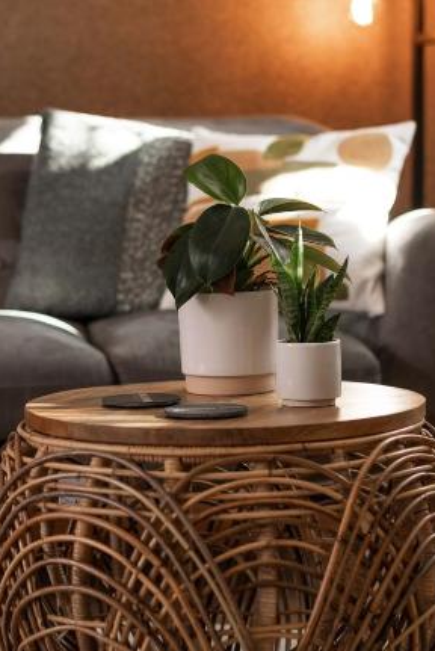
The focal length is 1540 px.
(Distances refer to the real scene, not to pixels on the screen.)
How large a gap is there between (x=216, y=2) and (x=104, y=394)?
223 centimetres

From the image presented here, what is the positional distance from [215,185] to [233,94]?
2.11 meters

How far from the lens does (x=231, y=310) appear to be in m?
2.11

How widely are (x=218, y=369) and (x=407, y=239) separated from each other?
1.11m

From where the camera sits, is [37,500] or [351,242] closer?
[37,500]

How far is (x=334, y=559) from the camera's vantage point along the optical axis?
178cm

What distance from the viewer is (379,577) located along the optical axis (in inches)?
75.0

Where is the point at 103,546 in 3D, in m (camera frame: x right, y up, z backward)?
(-0.13, -0.25, -1.78)

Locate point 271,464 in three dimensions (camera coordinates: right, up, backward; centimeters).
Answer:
(6, -16, -183)

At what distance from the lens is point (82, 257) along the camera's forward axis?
337 centimetres

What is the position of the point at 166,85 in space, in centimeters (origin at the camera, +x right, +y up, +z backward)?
(-13, 64, -410)

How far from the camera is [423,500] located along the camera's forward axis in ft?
6.25

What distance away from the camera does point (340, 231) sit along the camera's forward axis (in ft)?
10.6

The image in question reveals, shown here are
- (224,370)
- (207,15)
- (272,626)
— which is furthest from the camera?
(207,15)

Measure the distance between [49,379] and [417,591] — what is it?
1.07m

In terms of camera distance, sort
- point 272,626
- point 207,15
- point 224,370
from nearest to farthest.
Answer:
point 272,626, point 224,370, point 207,15

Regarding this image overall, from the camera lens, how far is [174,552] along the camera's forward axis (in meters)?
1.77

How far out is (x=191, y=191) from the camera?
3.41 m

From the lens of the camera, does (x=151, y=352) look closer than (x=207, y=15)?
Yes

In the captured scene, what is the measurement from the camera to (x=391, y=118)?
433 cm

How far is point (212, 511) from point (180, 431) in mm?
104

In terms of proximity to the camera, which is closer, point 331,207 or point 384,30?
point 331,207

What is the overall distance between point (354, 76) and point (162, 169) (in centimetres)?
105
